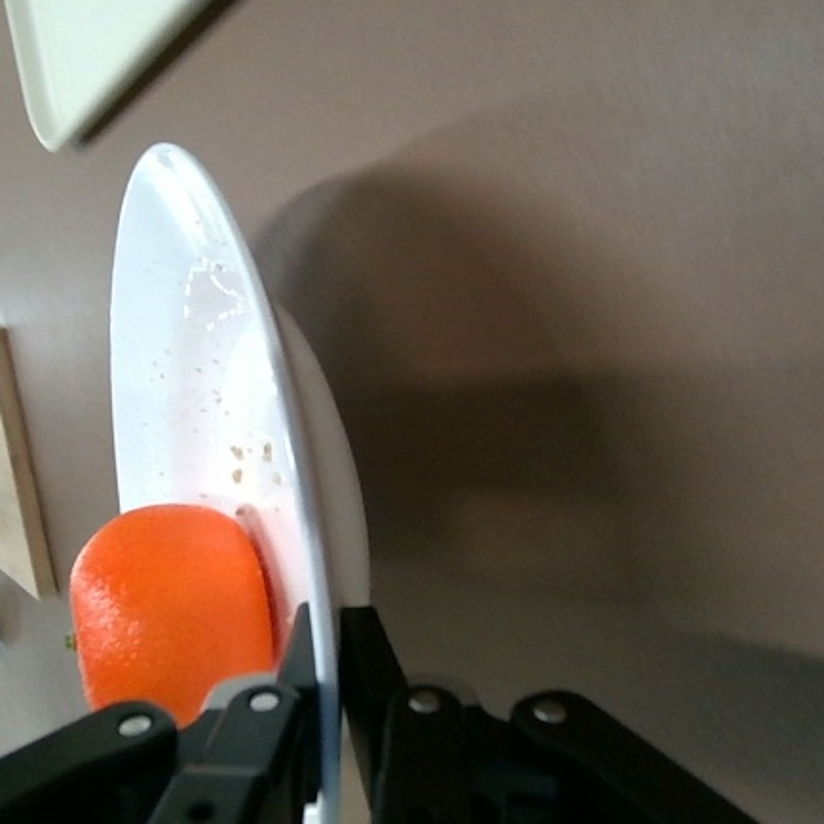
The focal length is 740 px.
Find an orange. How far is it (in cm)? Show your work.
Pixel: (168, 587)
Edges: (75, 627), (267, 601)
Apparent size = √((267 − 75)² + (627 − 601)²) = 194 px
Actual size ≈ 5.7 cm
Distance from the camera = focal length × actual size ÷ apparent size = 740 × 5.7 ÷ 194 = 21.7 cm
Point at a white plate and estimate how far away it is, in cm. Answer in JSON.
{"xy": [226, 416], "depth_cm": 26.1}
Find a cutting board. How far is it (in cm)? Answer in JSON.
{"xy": [2, 521], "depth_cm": 68.8}
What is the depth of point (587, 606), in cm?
18.4
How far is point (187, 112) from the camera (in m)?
0.300
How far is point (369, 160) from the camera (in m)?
0.219
